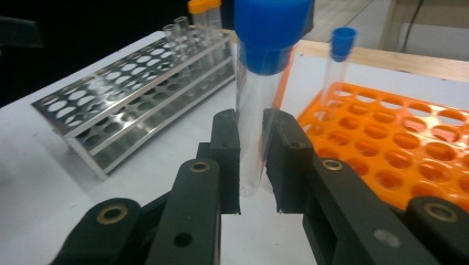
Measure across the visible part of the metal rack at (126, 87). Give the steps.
Real size ≈ 22.9 cm
Opposite edges: (67, 142), (218, 23)
Apparent size = √((218 - 67)² + (142 - 23)²) = 192 px
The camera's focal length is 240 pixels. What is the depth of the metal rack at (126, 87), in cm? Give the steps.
Distance = focal length · real size / apparent size = 240 · 22.9 / 192 = 28.6 cm
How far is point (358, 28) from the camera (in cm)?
209.6
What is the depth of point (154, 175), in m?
0.27
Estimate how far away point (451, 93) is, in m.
0.29
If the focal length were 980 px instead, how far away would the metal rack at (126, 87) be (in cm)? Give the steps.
Distance = focal length · real size / apparent size = 980 · 22.9 / 192 = 116.9 cm
